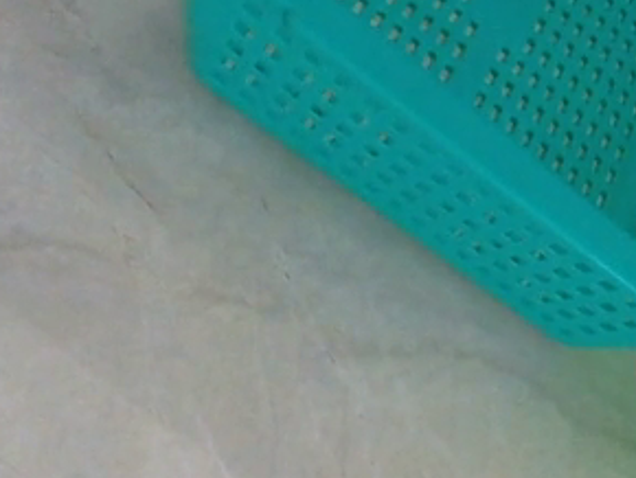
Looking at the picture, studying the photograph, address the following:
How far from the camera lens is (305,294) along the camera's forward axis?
0.31m

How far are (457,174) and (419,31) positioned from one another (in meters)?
0.13

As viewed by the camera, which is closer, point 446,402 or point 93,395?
point 93,395

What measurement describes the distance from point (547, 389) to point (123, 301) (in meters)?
0.17

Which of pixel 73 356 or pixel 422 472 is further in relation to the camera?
pixel 422 472

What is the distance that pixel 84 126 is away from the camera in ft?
0.99

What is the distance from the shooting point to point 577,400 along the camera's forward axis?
340 millimetres

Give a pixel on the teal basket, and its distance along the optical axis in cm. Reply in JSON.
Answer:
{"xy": [599, 58], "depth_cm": 41.0}

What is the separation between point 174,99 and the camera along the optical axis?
31.9 centimetres

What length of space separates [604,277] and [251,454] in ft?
0.42

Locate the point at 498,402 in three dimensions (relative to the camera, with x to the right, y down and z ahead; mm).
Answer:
(70, 63, 325)

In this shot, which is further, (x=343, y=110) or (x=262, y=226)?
(x=262, y=226)

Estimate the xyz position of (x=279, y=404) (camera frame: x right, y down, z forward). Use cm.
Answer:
(-1.3, 5.6, 29.1)

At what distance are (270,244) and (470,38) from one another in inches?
5.48

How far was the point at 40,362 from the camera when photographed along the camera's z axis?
268 mm

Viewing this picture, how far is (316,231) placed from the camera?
0.32 metres

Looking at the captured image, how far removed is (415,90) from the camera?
22.7 cm

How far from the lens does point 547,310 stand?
12.35 inches
